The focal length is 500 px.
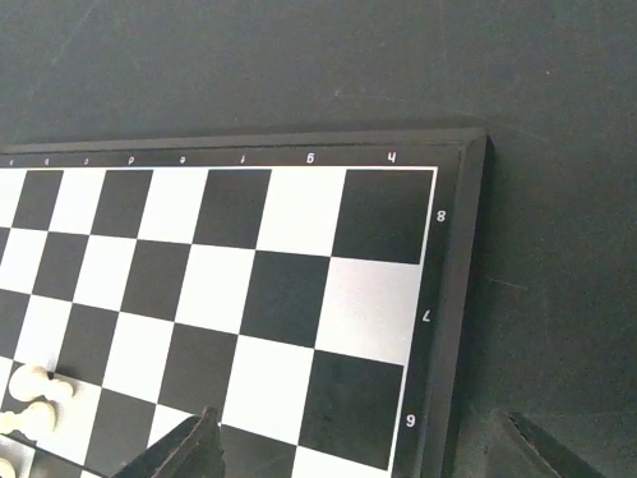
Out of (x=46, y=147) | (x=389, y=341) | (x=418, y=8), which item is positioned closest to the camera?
(x=389, y=341)

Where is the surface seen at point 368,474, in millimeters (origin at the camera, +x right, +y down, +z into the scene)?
(15, 71, 146)

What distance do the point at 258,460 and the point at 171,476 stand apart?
104 millimetres

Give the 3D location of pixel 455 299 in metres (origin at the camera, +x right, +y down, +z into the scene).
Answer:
(0.041, 0.018, 0.149)

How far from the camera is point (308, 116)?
21.1cm

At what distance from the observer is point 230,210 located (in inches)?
7.75

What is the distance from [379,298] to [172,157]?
4.55 inches

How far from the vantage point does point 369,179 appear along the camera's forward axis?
0.563 feet

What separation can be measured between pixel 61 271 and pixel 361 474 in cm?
16.9

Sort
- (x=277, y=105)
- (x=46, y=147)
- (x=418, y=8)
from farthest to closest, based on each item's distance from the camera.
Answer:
(x=46, y=147) > (x=277, y=105) > (x=418, y=8)

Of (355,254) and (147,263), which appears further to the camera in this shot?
(147,263)

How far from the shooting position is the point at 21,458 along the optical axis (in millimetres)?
217

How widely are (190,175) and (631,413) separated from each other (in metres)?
0.178

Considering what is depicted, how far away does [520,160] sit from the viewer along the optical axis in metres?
0.165

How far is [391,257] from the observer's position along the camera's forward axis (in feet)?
0.527

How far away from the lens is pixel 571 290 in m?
0.147

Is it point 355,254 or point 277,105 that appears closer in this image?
point 355,254

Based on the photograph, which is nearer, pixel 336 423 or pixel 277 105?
pixel 336 423

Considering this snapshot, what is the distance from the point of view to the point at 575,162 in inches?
6.18

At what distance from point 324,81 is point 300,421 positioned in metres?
0.136

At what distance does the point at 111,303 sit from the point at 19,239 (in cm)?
8.2

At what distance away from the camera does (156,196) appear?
21.8cm

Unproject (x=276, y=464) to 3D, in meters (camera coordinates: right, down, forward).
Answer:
(-0.014, 0.074, 0.160)
